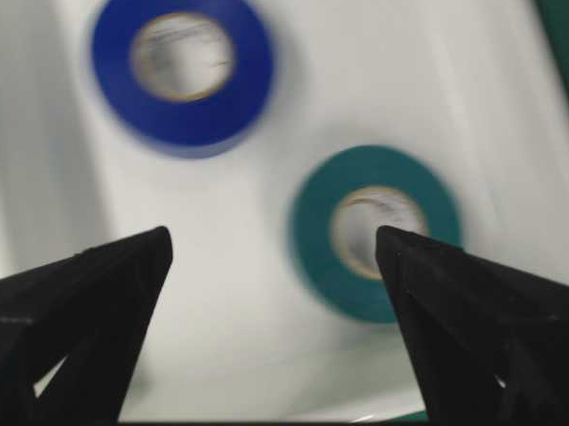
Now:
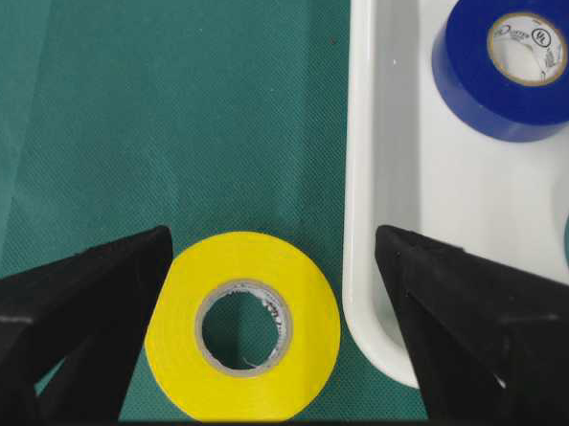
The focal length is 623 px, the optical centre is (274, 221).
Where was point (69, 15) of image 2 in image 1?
out of view
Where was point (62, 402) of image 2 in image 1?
on the gripper
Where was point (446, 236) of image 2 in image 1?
hidden
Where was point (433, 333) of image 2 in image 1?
on the gripper
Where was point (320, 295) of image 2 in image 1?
hidden
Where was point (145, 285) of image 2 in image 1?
on the gripper
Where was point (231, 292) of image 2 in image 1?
out of view
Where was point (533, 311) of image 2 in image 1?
on the gripper
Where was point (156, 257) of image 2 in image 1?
on the gripper
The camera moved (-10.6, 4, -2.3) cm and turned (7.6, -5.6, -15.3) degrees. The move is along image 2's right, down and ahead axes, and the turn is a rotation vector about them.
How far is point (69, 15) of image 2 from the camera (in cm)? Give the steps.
In image 1: out of view, so can't triangulate
Estimated depth: about 28.0 cm
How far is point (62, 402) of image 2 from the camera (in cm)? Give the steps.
In image 1: it moves with the camera, so can't triangulate
Estimated depth: about 11.7 cm
